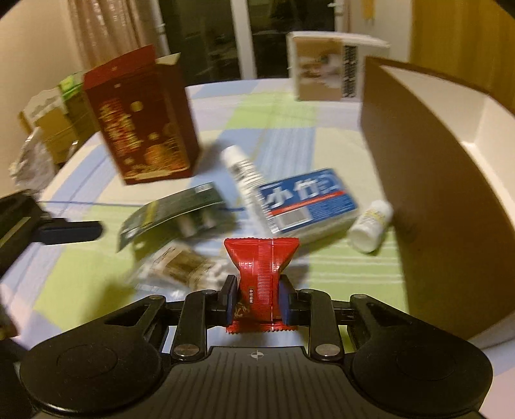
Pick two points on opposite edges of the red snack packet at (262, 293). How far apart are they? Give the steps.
Real span ≈ 5.7 cm
Edges: (261, 238), (263, 331)
Apparent span = √((263 - 261)² + (331 - 238)²) = 93 px
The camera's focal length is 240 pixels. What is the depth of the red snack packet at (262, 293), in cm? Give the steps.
Distance = focal length · real span / apparent span = 240 · 5.7 / 93 = 14.7 cm
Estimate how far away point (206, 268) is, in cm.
17.8
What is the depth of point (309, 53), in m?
0.346
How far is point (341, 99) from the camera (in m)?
0.408
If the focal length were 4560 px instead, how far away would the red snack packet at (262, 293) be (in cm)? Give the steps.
Distance = focal length · real span / apparent span = 4560 · 5.7 / 93 = 279.5 cm
